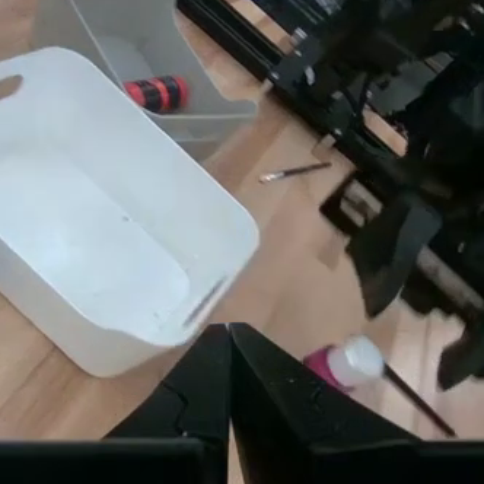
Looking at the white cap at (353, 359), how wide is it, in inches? The white cap at (353, 359): about 1.3 inches.
